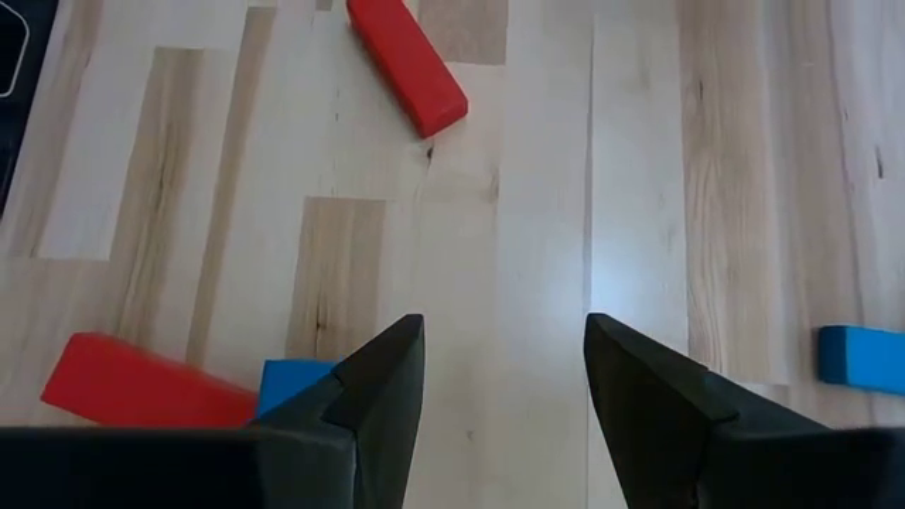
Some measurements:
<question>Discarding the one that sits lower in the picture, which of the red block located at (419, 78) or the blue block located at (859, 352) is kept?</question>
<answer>the red block</answer>
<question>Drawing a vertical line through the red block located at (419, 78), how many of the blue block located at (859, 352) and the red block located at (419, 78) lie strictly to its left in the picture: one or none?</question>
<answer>none</answer>
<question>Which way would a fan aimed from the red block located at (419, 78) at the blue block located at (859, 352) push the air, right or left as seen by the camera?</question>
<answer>right</answer>
